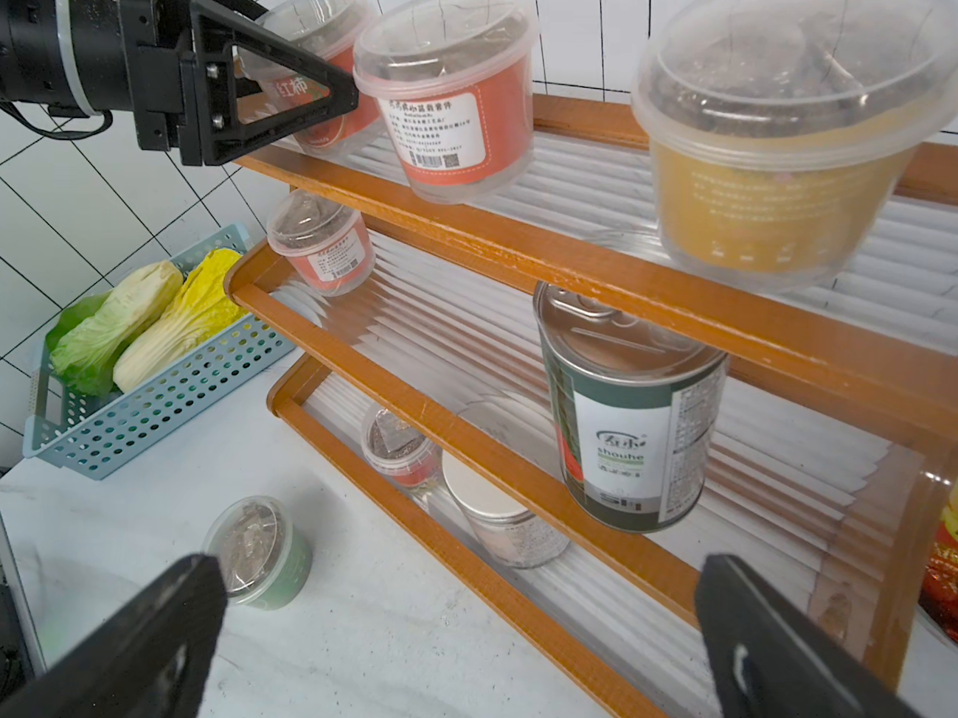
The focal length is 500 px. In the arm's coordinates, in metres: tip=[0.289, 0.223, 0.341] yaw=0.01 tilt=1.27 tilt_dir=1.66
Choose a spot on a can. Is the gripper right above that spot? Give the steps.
Can: pixel (633, 380)
Where the gripper would land: (488, 621)
Gap right in the image ≈ 0.049 m
Gap up in the image ≈ 0.075 m
Image right, in the arm's axes = (cos(yaw), sin(yaw)) = (cos(0.01), sin(0.01)) = (1.000, 0.010)
Image up, in the arm's axes = (-sin(yaw), cos(yaw)) = (-0.010, 1.000)
Move = gap right · image right + gap up · image up = 0.049 · (1.000, 0.010) + 0.075 · (-0.010, 1.000) = (0.048, 0.075) m
New position = tip + move = (0.289, 0.223) + (0.048, 0.075) = (0.337, 0.298) m
Length of the move = √(0.048² + 0.075²) = 0.089 m
Lined up (within 0.02 m)? 0.089 ≥ 0.02, so no
